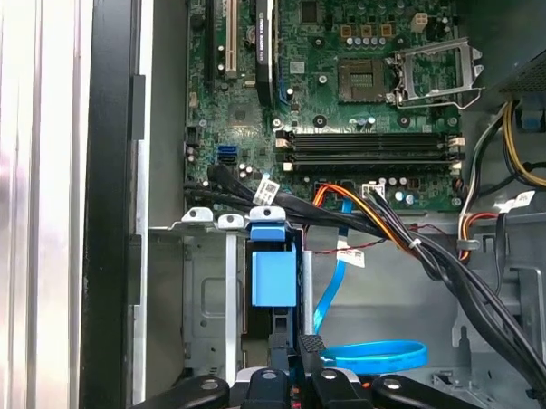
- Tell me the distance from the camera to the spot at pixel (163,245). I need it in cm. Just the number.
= 26.7
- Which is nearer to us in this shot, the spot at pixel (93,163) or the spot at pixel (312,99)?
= spot at pixel (93,163)
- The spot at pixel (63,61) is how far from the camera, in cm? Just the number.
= 35.5
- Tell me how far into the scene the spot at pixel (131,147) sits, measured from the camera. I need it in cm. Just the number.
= 16.6
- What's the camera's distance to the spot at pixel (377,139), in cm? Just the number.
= 31.5
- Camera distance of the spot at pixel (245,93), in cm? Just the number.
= 32.7
